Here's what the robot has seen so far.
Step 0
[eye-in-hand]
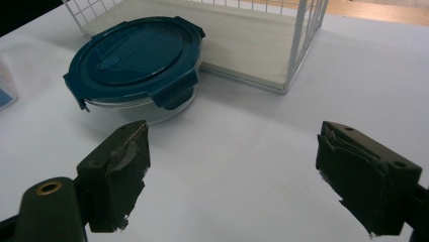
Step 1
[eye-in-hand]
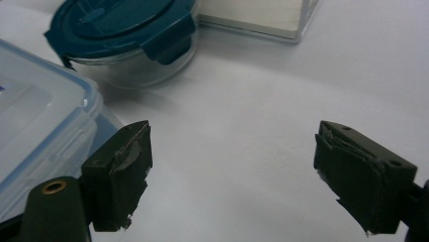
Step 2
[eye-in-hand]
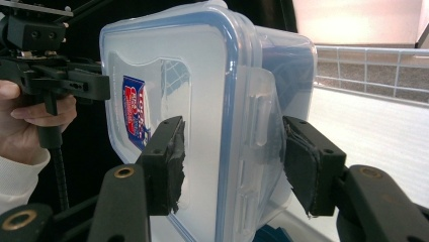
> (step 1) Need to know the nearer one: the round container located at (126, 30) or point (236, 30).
Looks like the round container located at (126, 30).
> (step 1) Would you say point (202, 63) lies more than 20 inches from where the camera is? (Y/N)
N
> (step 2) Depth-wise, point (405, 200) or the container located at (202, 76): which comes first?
Point (405, 200) is in front.
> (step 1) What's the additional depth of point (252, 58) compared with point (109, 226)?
Around 6.5 inches deeper.
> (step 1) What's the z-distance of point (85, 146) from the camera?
6.0 inches, roughly.
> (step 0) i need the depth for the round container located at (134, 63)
It's about 8.9 inches away.
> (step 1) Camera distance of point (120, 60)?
The camera is 7.0 inches from point (120, 60).
